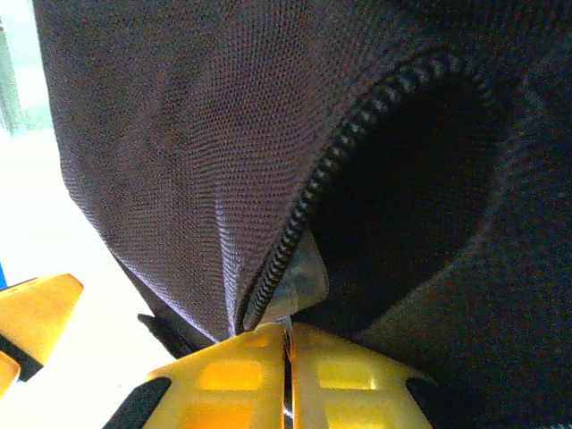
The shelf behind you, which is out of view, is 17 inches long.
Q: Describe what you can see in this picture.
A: Yellow gripper fingers are at the edge of an open zipper on dark fabric, with a translucent item partly visible in the opening and a bright, washed-out background to the left.
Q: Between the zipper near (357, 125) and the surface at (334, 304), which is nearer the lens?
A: The zipper near (357, 125).
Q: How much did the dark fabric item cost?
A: I can't tell from the photo.
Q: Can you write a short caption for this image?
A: Yellow gripper fingers at the opening of a dark zippered fabric item.
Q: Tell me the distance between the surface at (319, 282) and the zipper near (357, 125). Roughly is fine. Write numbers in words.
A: Two inches.
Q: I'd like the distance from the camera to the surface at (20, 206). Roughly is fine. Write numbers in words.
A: Twenty-four inches.
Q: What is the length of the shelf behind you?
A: The shelf behind me is 17 inches long.
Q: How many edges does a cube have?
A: A cube has 12 edges.
